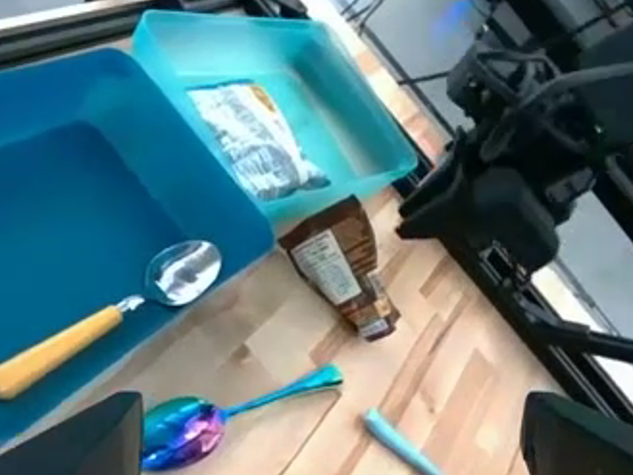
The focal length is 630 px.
Is the end effector positioned to the left of the handle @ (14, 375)?
A: Yes
B: No

B

The packet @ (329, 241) is the goal; which way does the handle move relative to the camera: farther or closer?
A: closer
B: farther

B

Locate the packet first; is the handle on its left or right side in the image?
A: right
B: left

B

If the packet were slid to the handle, which way would it move in the image, down or up?
A: down
B: up

A

